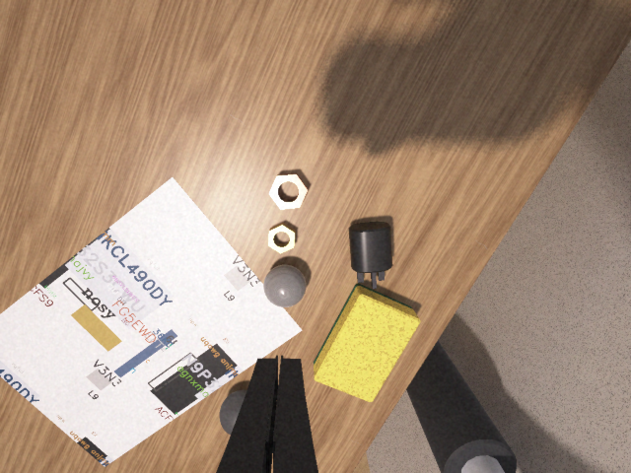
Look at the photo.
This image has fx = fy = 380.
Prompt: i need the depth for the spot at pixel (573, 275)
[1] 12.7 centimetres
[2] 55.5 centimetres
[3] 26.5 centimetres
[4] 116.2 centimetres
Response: [2] 55.5 centimetres

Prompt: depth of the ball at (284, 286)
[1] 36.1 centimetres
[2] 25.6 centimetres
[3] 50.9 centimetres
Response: [1] 36.1 centimetres

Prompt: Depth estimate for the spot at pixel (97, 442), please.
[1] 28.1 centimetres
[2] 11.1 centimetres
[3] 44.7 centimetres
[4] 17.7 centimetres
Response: [3] 44.7 centimetres

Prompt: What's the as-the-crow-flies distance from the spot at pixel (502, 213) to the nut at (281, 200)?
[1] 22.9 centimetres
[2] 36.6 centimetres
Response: [1] 22.9 centimetres

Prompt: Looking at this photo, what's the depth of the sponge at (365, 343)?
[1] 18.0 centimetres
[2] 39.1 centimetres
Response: [2] 39.1 centimetres

